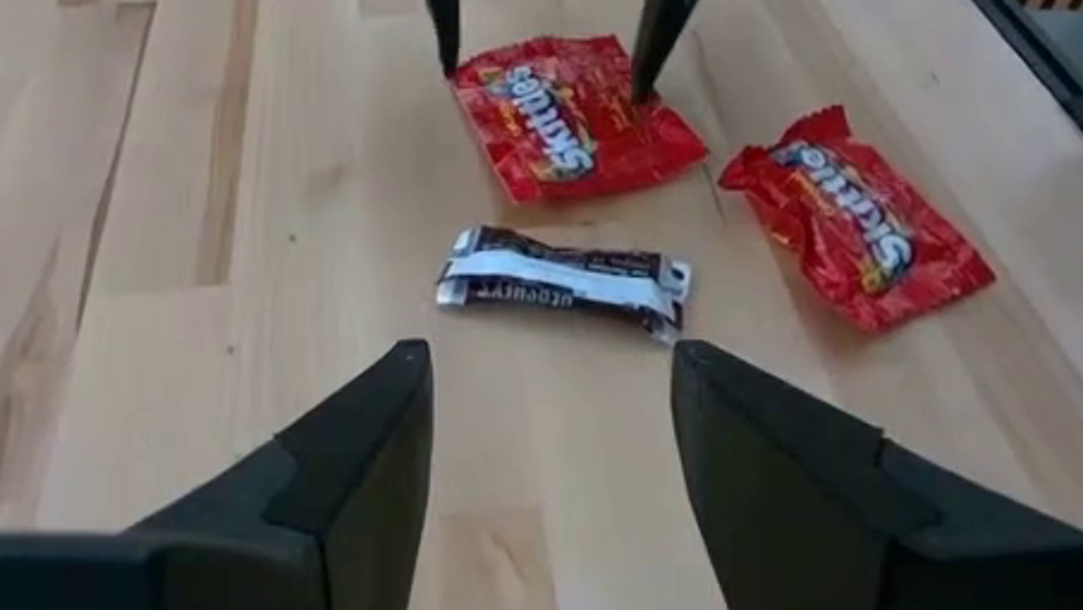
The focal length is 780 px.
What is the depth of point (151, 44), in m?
0.316
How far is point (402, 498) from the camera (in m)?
0.084
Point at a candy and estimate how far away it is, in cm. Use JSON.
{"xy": [890, 261], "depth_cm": 24.1}
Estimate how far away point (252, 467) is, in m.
0.069
